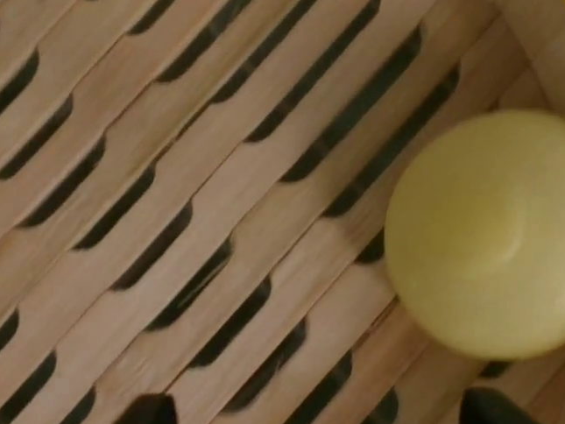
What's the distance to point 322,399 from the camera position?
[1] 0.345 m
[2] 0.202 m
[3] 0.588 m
[2]
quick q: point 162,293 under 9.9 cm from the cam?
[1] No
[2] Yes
[1]
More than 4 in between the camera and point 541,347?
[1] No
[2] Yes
[2]
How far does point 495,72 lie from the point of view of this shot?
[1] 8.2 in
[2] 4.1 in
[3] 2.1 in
[1]
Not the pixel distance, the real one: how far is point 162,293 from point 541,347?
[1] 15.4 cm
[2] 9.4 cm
[2]
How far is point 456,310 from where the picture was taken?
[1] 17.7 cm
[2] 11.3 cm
[1]
